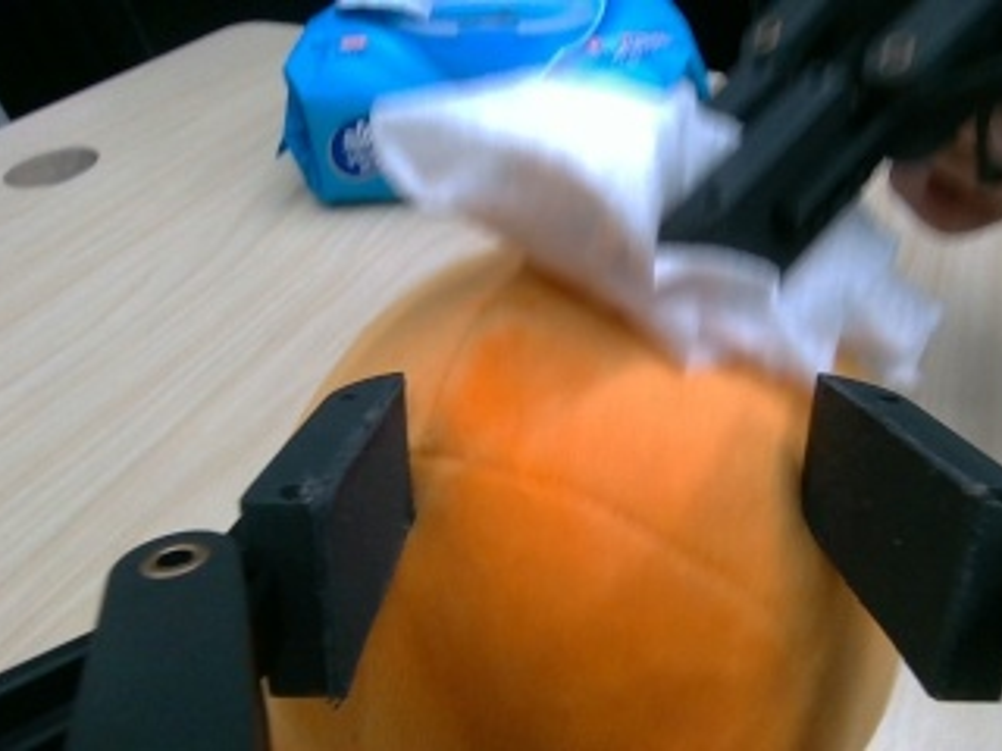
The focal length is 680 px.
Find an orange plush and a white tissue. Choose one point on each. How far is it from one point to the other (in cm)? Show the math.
Orange plush: pixel (624, 611), depth ~ 8.4 cm
White tissue: pixel (558, 158), depth ~ 8.6 cm
Difference across the image ~ 5.7 cm
Depth difference = 8.6 - 8.4 = 0.2 cm
Total distance = sqrt(difference across the image**2 + depth difference**2) = sqrt(5.7**2 + 0.2**2) = 5.7 cm
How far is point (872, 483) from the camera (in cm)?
8.0
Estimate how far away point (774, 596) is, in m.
0.10
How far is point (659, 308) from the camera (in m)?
0.10
